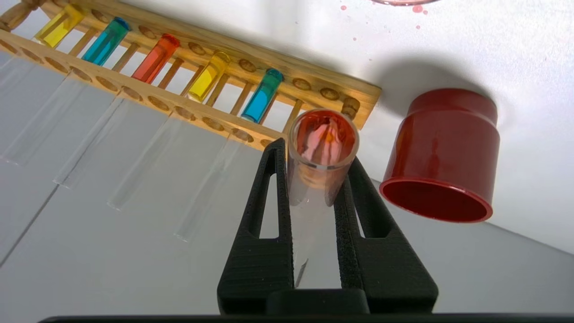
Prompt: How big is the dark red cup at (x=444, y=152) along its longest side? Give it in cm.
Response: 11.5

